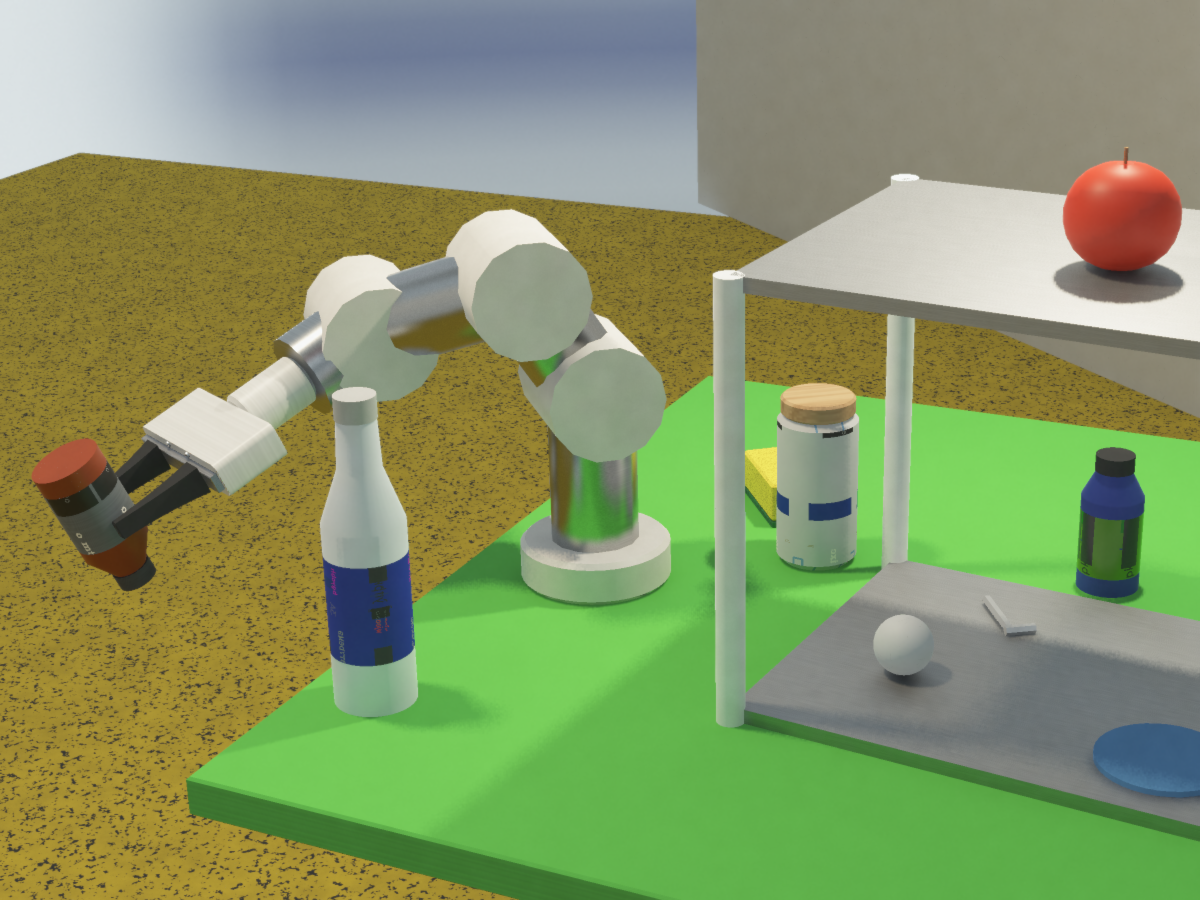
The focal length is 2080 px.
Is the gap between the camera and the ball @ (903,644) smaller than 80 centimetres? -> No
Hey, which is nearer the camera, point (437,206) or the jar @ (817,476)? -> The jar @ (817,476)
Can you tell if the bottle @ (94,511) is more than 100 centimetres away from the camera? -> Yes
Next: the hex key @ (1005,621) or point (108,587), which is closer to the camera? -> The hex key @ (1005,621)
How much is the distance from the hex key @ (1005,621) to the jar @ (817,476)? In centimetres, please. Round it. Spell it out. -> Nineteen centimetres
